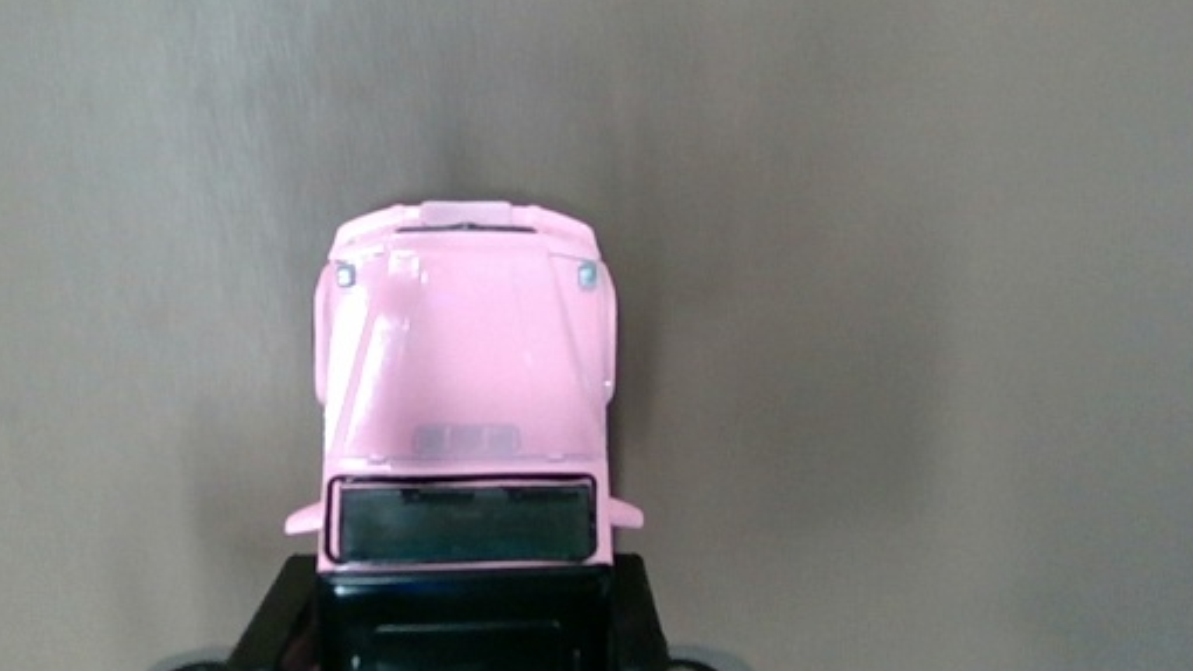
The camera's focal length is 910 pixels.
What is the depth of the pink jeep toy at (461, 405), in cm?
14.7
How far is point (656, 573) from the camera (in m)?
0.181
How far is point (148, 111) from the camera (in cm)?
16.5
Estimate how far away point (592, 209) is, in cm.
17.3
